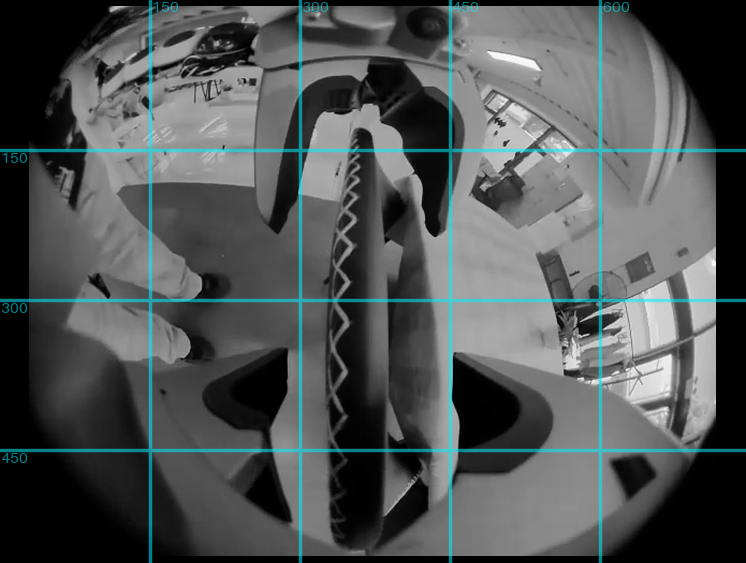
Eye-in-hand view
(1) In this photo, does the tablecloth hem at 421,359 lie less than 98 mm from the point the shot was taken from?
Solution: no
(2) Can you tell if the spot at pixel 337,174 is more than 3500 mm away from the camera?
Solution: no
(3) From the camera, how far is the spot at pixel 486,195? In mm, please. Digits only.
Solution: 2508
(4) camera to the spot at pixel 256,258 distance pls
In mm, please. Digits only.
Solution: 803
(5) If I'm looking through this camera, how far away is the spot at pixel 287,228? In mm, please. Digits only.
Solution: 942
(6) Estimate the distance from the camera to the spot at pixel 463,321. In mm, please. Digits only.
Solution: 172
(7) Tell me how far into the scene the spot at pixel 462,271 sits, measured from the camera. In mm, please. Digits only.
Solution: 206
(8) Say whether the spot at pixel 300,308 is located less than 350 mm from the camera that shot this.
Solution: no
